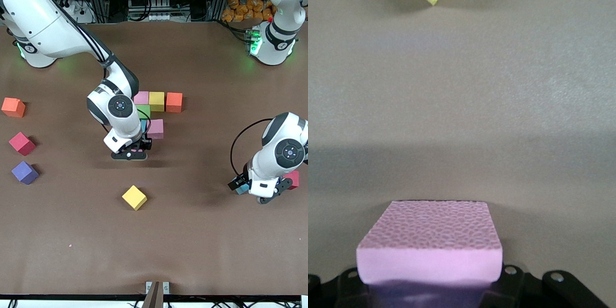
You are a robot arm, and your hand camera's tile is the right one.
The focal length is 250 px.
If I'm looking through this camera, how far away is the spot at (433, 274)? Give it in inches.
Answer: 4.0 in
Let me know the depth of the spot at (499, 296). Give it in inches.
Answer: 3.5 in
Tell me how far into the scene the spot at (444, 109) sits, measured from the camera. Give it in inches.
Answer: 6.1 in
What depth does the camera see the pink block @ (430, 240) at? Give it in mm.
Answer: 104 mm
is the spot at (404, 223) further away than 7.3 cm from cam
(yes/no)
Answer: yes
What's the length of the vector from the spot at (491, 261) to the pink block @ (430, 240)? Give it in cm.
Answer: 2.6 cm
